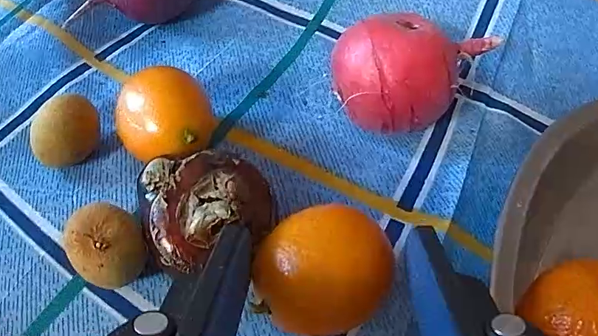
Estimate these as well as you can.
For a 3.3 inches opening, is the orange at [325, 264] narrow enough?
Yep.
